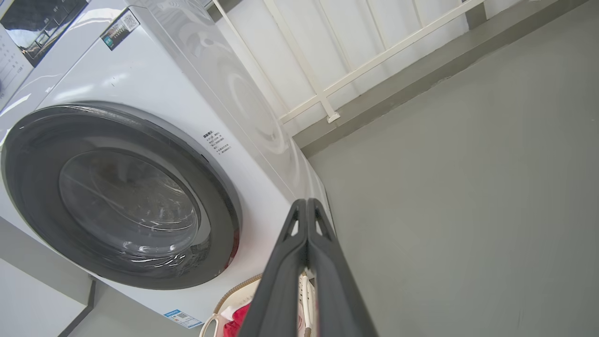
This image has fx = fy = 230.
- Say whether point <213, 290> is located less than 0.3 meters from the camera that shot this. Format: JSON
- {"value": false}
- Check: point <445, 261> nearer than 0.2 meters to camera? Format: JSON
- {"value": false}
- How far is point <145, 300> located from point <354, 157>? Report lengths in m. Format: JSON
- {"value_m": 0.882}
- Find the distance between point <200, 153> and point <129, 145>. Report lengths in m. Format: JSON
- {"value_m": 0.117}
